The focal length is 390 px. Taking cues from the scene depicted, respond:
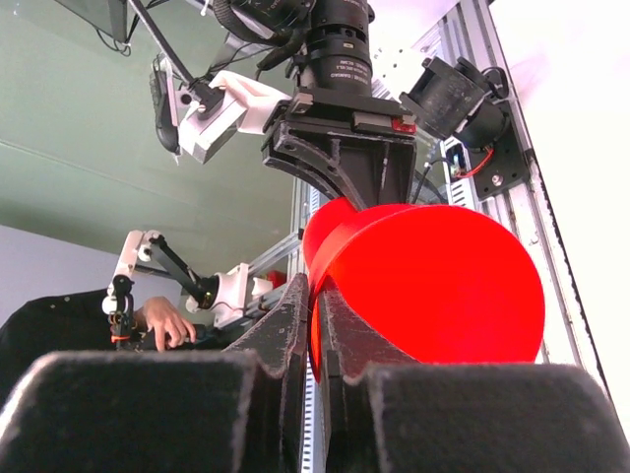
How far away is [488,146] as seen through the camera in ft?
1.72

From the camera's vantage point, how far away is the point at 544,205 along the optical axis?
0.45 metres

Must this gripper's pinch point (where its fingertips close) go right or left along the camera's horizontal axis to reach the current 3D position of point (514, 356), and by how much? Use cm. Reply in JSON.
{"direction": "right", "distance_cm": 7.7}

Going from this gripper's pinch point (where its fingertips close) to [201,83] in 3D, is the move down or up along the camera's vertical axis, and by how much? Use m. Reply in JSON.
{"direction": "up", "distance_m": 0.110}

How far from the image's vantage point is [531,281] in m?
0.14

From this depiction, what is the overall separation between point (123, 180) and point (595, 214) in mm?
1697

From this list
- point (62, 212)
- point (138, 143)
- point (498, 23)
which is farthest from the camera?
point (62, 212)

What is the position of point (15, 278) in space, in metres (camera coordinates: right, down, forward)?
(-1.270, 0.176, 1.594)

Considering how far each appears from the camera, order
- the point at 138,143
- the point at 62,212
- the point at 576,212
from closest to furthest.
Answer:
the point at 576,212, the point at 138,143, the point at 62,212

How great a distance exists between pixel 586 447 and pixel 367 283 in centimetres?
12.3

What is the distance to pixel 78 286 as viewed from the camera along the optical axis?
1.72 metres

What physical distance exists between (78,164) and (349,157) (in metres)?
1.64

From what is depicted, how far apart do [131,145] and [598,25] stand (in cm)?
152.4

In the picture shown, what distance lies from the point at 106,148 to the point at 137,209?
349 millimetres

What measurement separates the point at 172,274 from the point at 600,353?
93.6 centimetres

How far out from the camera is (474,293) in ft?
0.50

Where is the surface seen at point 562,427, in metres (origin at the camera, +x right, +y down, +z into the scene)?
(0.020, 0.015, 0.031)

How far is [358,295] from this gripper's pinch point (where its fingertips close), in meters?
0.02

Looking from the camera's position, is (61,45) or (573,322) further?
(61,45)

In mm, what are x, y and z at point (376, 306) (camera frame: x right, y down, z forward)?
(24, 29, 156)

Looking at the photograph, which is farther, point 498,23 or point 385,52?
point 498,23

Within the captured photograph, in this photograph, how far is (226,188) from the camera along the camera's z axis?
1781mm

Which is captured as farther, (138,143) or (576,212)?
(138,143)

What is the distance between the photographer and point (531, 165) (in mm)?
480

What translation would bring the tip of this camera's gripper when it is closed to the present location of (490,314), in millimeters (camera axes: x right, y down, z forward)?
(70, 14, 1)

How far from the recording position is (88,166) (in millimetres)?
1561

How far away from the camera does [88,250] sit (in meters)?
1.86
